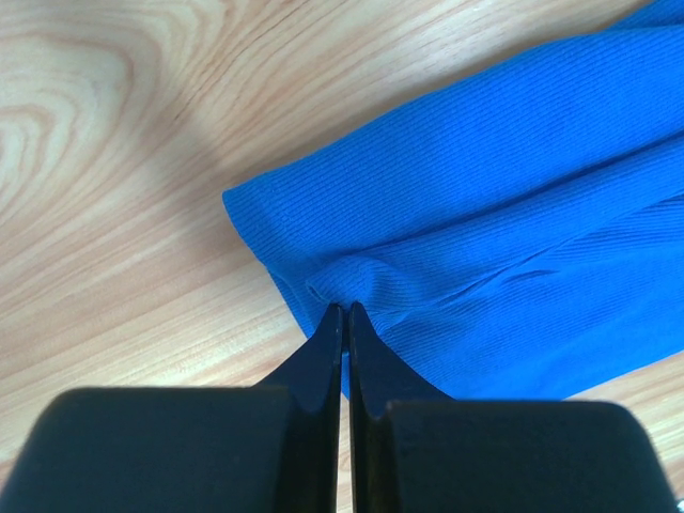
> How far apart are point (239, 316) and point (548, 437) in real space, point to point?
15.3 cm.
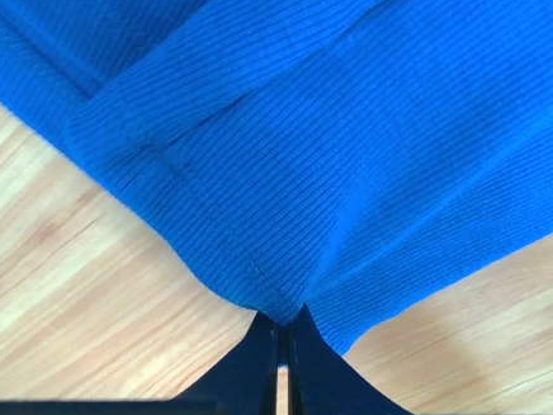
> How far apart are point (430, 166) and point (452, 83) in real space, point to point?
2.1 cm.
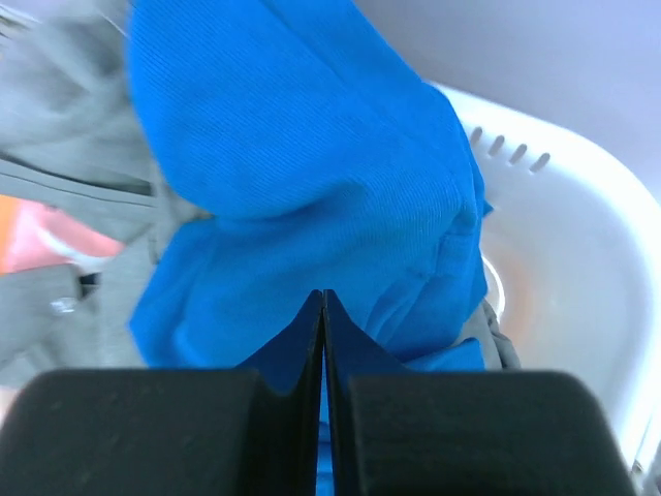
> How far apart are point (223, 138) and point (58, 301) in real space, point to point?
15.7 cm.
